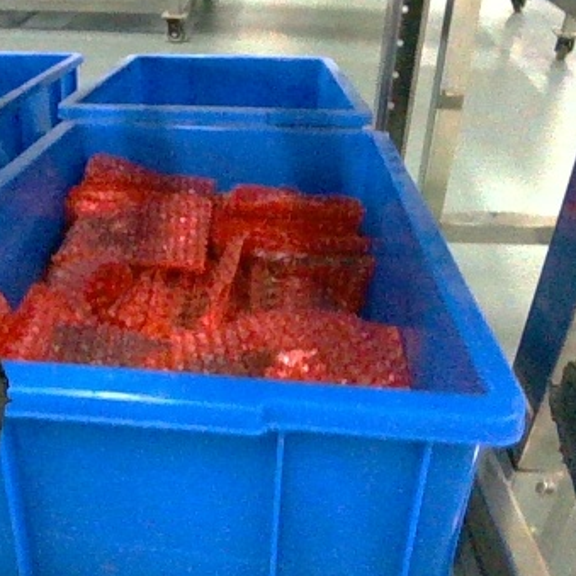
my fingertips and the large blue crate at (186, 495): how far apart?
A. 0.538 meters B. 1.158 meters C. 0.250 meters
C
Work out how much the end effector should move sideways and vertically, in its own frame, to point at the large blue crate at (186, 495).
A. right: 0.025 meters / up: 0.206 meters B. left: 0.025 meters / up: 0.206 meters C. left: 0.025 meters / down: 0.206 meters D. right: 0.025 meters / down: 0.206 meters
C
